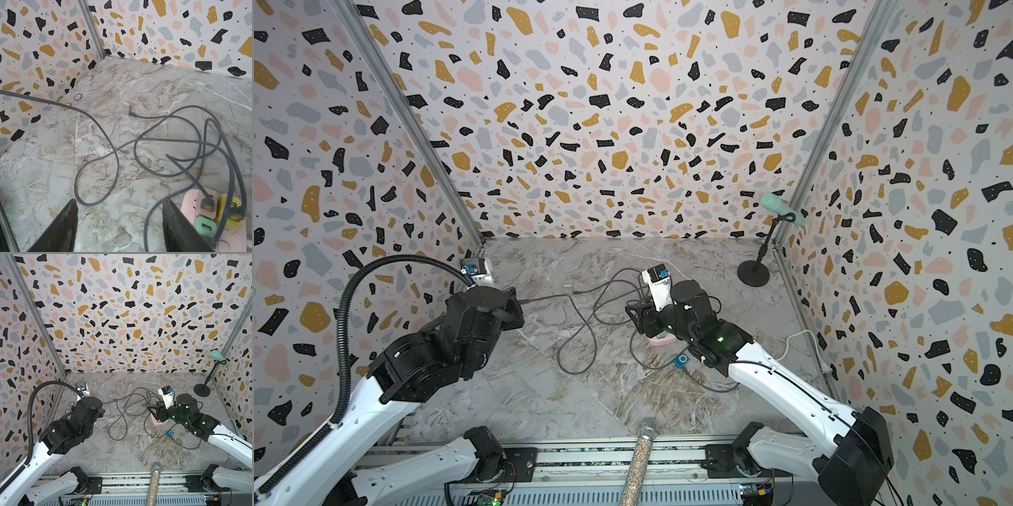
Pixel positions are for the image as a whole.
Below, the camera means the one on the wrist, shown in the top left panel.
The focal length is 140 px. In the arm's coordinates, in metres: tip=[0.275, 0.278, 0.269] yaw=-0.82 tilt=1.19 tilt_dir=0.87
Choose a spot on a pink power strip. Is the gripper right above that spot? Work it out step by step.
Pink power strip: pixel (188, 203)
Where the gripper would land: (156, 239)
Error right in the image ≈ 0.071 m
Error up in the image ≈ 0.050 m
Image right, in the arm's axes = (cos(yaw), sin(yaw)) = (cos(-0.82), sin(-0.82)) = (0.682, -0.731)
Image up, in the arm's axes = (-sin(yaw), cos(yaw)) = (0.731, 0.682)
Move = error right × image right + error up × image up = 0.071 × (0.682, -0.731) + 0.050 × (0.731, 0.682) = (0.085, -0.018) m
Target = tip + move = (0.275, 0.278) + (0.085, -0.018) = (0.360, 0.260) m
Distance to move = √(0.085² + (-0.018)²) = 0.087 m
Lined up (within 0.02 m)? 0.087 ≥ 0.02, so no
